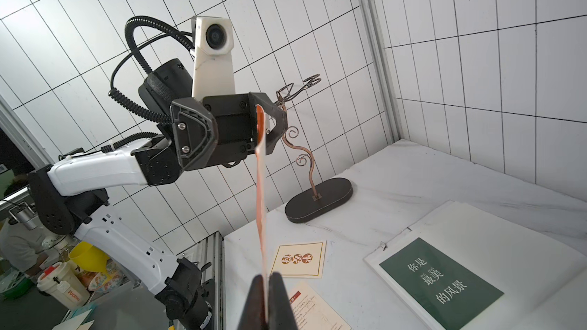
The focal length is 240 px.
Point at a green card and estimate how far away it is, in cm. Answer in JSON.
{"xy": [449, 290], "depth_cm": 37.8}
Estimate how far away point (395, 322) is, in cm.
39.0
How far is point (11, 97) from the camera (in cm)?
63.5
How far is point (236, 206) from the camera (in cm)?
82.0
